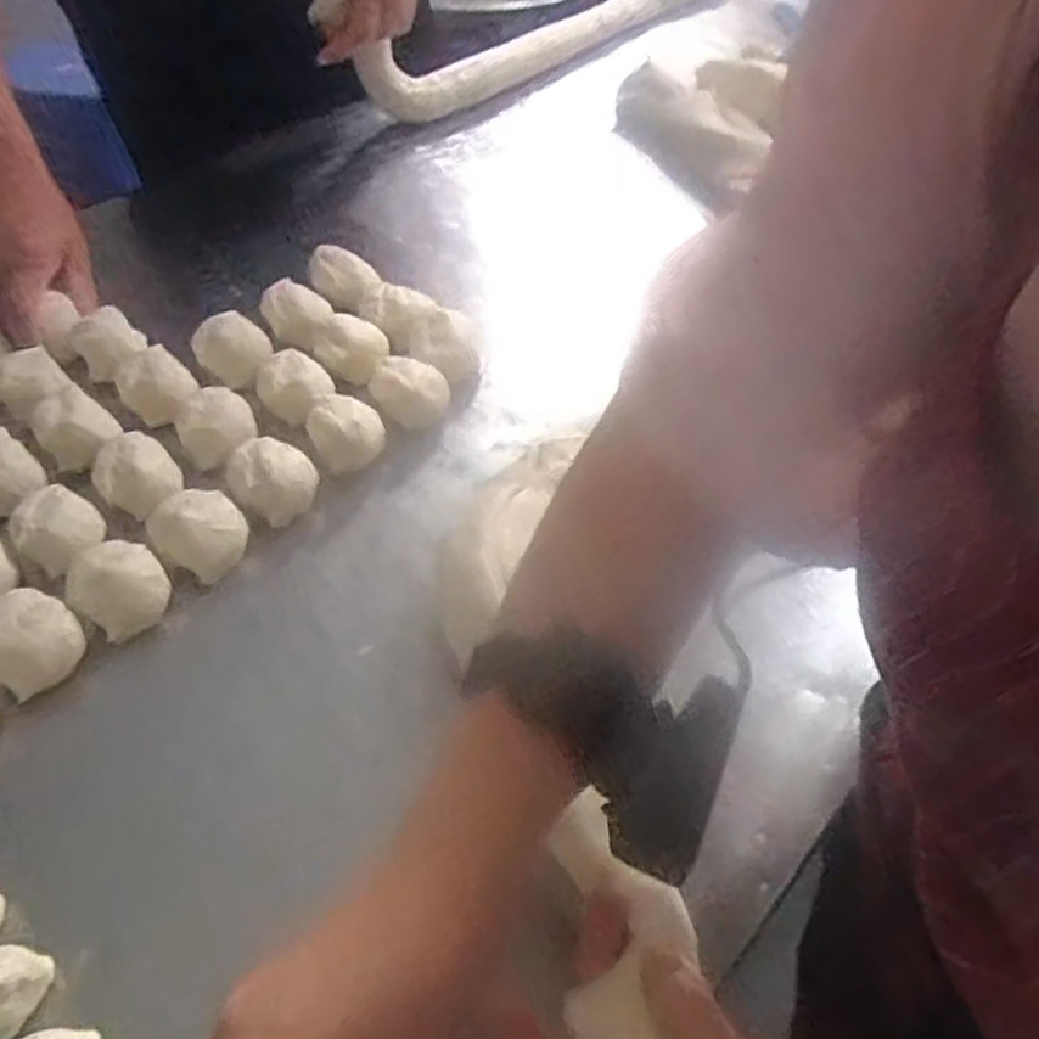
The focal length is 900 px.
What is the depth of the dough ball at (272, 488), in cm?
55.6
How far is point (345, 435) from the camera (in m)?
0.57
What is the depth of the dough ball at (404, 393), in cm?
61.4
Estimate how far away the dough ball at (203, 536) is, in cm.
52.7
